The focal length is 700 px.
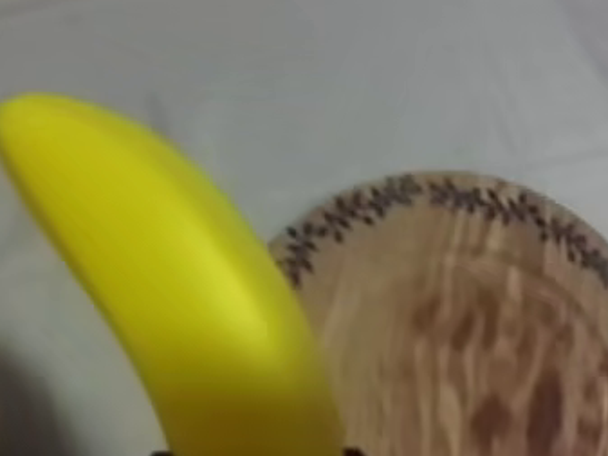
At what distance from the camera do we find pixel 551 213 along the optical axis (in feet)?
1.683

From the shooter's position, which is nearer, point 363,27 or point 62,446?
point 62,446

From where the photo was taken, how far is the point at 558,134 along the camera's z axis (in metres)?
0.555

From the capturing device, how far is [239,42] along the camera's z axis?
54.0 cm

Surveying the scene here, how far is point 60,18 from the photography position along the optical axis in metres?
0.529

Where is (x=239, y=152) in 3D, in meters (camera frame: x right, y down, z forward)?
(-0.047, -0.055, 0.503)

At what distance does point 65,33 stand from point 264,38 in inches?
6.30

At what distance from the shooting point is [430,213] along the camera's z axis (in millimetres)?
499

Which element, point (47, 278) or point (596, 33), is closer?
point (47, 278)

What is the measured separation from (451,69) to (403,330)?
231 millimetres

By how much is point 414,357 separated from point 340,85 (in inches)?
8.56

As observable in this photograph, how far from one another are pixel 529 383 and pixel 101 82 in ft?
1.246

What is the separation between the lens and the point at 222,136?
0.506m

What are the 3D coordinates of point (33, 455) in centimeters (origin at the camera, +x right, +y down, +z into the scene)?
(-16.8, 14.3, 39.8)

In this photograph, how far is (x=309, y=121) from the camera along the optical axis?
52.2cm

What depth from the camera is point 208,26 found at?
542 millimetres

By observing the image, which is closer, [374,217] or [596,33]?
[374,217]
